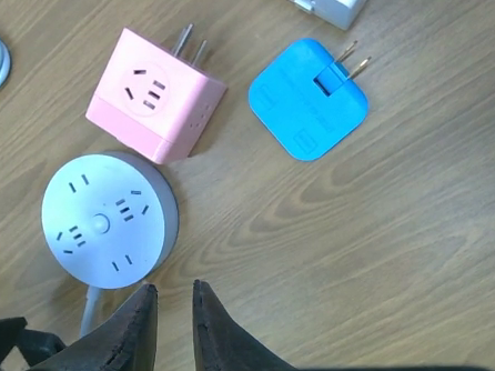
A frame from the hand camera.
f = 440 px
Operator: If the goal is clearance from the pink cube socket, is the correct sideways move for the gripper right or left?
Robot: right
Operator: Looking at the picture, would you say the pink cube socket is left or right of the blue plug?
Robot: left
